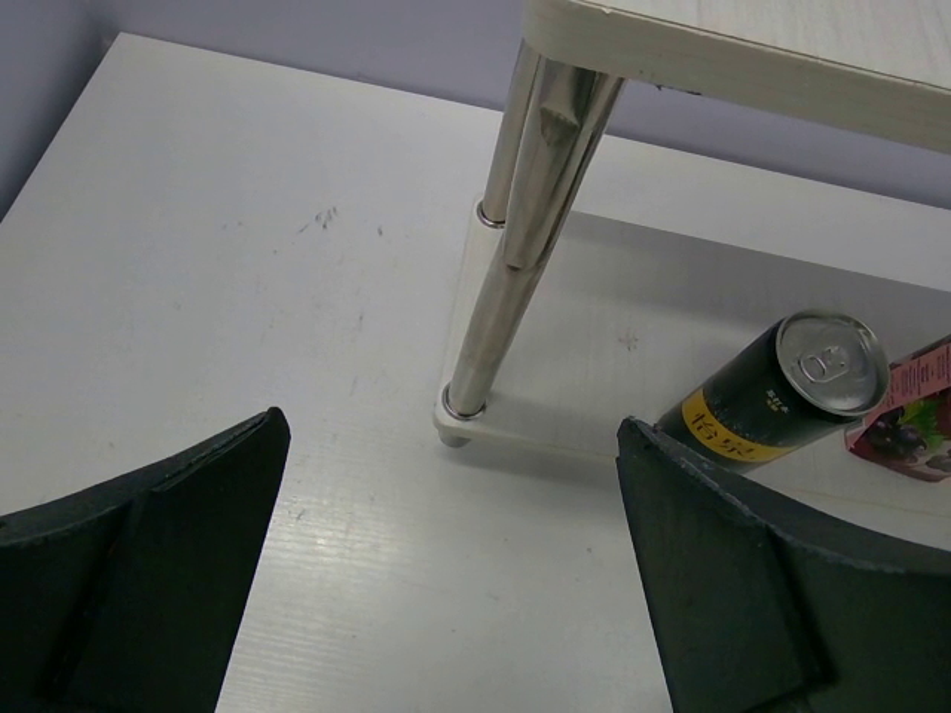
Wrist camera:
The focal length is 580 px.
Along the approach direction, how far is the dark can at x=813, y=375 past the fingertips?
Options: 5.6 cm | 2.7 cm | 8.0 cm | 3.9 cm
8.0 cm
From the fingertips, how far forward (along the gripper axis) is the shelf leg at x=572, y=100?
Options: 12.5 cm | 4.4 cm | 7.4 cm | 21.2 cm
7.4 cm
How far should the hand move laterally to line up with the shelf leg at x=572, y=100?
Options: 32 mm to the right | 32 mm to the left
32 mm to the right
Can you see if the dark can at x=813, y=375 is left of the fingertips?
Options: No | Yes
No
